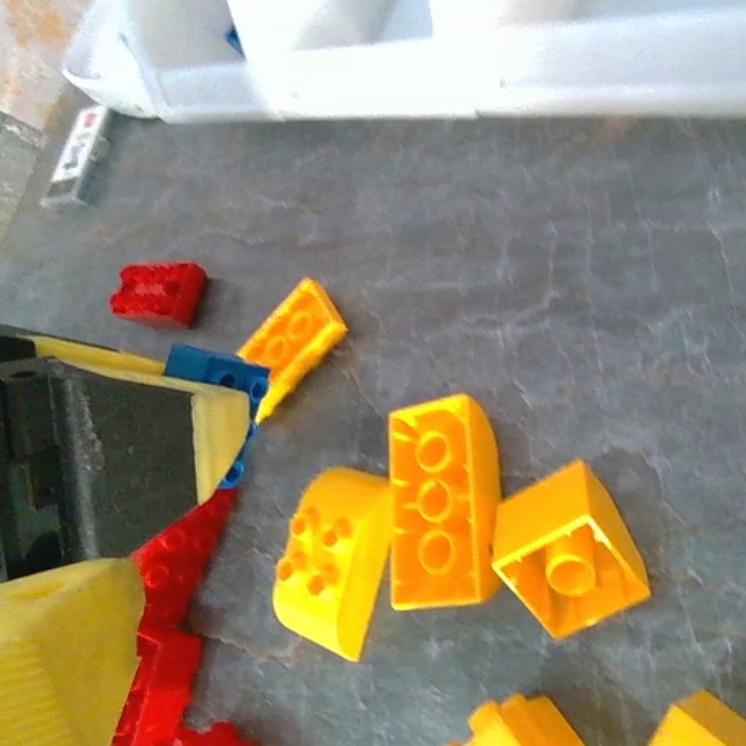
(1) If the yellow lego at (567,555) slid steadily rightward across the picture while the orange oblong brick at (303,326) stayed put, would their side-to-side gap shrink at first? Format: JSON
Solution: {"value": "no"}
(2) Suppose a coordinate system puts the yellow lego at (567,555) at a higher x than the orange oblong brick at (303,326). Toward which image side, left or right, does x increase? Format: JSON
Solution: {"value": "right"}
